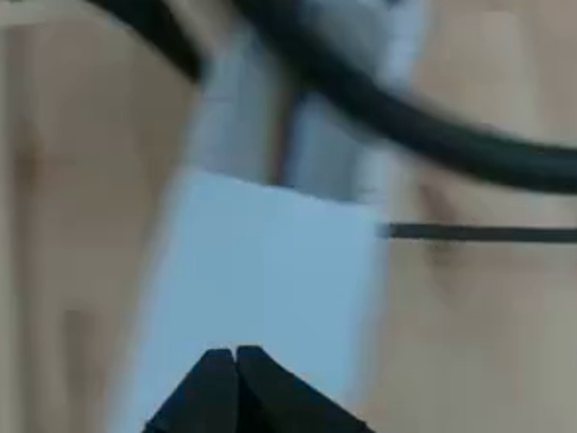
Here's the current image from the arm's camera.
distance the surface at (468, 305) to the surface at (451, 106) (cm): 6.5
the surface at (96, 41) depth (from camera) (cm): 21.1
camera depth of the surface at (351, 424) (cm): 7.7
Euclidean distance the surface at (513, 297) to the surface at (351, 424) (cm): 14.1
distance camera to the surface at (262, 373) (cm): 9.2
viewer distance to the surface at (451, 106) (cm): 22.1
